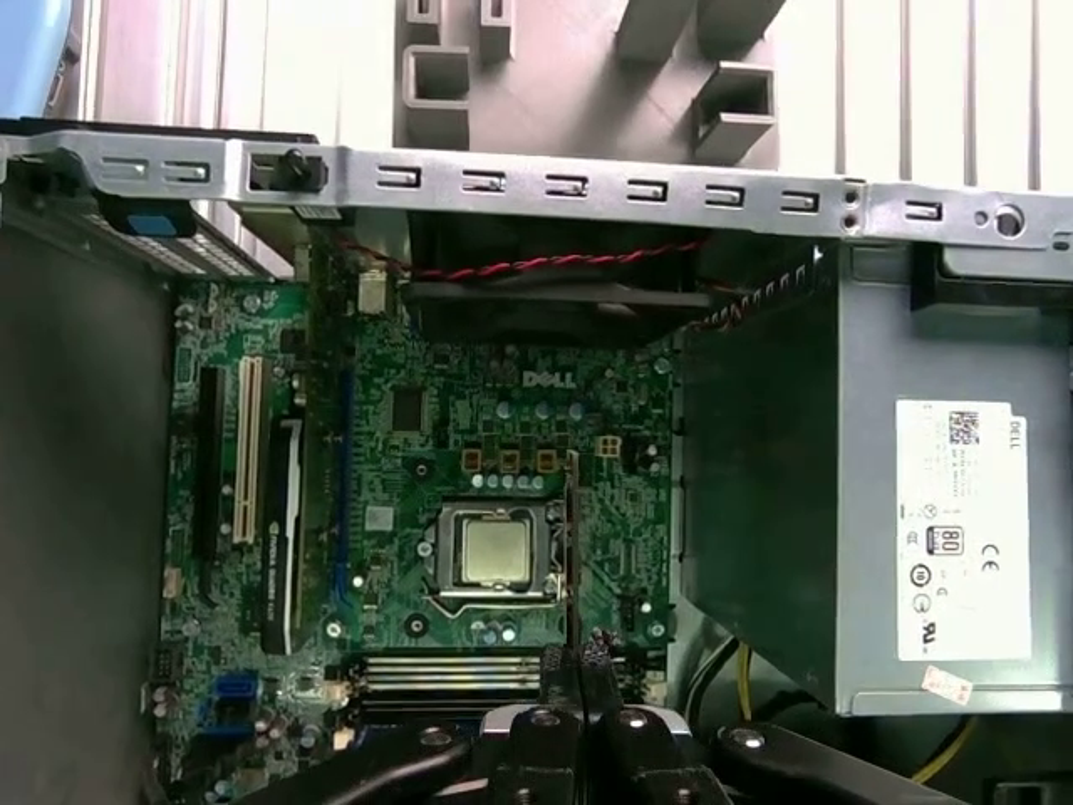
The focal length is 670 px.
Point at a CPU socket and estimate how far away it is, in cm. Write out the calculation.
Pixel: (493, 544)
Edges: (432, 556), (553, 548)
Apparent size = √((553 − 432)² + (556 − 548)²) = 121 px
Physical size ≈ 5.8 cm
Distance from the camera = focal length × physical size ÷ apparent size = 670 × 5.8 ÷ 121 = 32.1 cm
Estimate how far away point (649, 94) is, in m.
0.352
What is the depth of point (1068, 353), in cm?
20.5
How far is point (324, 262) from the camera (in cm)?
26.8
